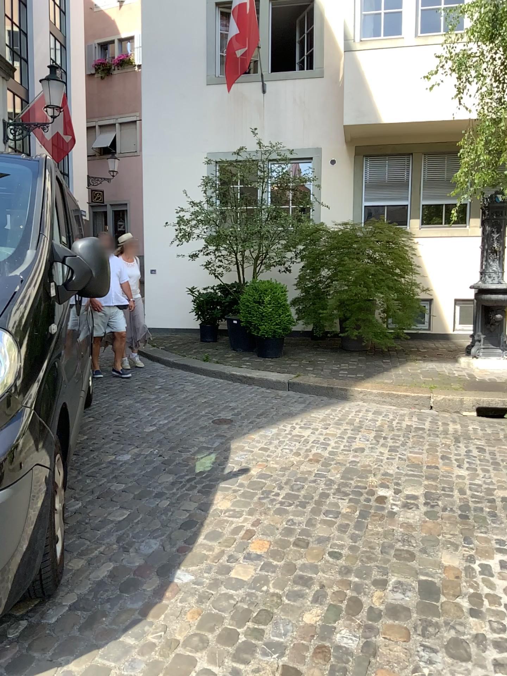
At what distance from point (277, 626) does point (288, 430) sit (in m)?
2.63

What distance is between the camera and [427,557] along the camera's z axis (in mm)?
2602

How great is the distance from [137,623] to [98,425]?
265 centimetres

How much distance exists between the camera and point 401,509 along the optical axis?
3111mm

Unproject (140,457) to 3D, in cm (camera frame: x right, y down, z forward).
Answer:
(-79, 83, 388)

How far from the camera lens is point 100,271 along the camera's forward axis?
2629 mm

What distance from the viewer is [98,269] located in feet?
8.55

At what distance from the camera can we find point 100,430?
14.6ft

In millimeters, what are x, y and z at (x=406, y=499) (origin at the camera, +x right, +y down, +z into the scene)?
(881, 945, 3256)

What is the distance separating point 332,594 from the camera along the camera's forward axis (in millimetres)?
2297

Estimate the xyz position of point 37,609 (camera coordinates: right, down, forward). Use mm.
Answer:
(-839, 1056, 2166)

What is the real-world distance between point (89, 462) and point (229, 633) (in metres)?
2.00

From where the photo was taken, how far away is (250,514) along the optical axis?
3008 mm

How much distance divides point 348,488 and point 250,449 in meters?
0.96

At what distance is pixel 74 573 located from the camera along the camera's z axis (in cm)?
242

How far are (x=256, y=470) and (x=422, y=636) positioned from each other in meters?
1.77

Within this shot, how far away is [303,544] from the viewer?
2.71 metres
